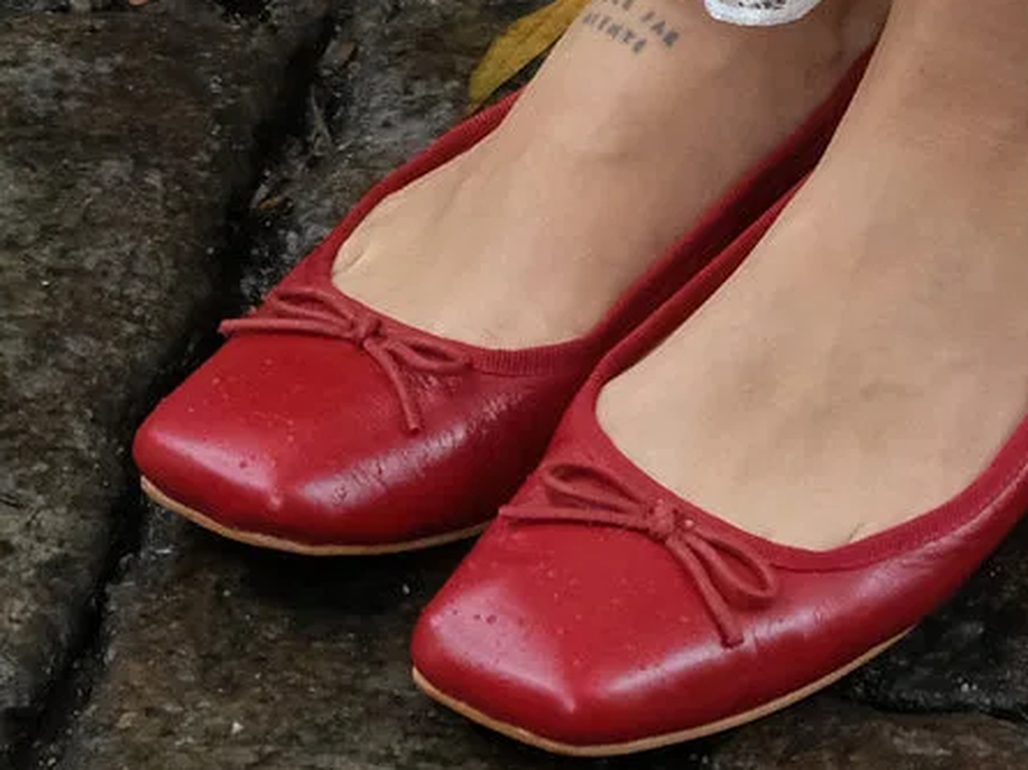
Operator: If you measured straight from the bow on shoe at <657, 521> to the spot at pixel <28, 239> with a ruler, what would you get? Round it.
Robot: Estimated: 0.2 m.
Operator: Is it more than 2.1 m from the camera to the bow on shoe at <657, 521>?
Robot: no
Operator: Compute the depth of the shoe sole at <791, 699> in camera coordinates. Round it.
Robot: Around 1.3 m.
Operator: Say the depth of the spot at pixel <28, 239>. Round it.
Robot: It's 1.4 m away.
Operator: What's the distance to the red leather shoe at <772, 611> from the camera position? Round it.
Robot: 1.3 m from the camera.
